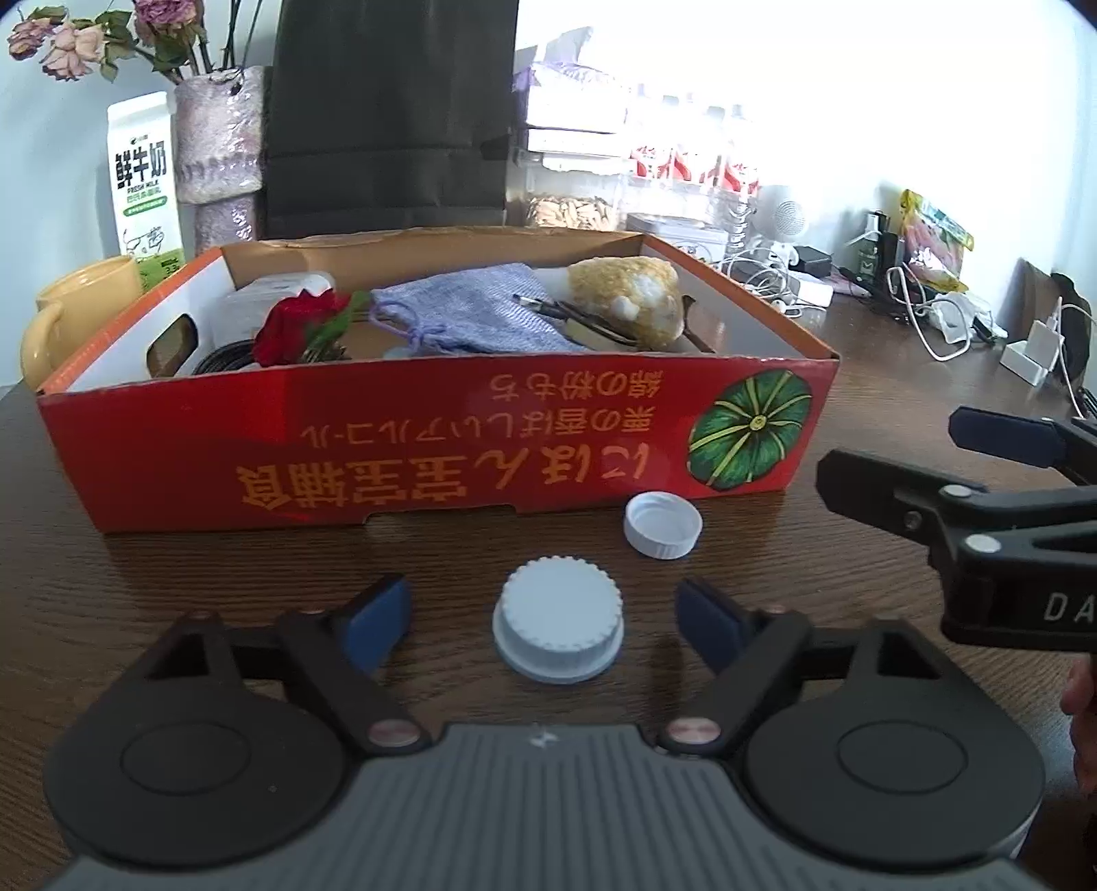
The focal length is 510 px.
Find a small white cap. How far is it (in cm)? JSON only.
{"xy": [664, 525], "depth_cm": 19.2}
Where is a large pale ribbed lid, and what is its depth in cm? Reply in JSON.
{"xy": [558, 630], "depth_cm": 14.0}
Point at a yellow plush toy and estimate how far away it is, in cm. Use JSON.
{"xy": [627, 298], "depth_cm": 26.0}
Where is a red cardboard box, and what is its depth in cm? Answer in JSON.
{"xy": [411, 467], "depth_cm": 17.3}
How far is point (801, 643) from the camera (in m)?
0.082
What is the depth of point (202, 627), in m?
0.082
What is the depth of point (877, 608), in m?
0.169
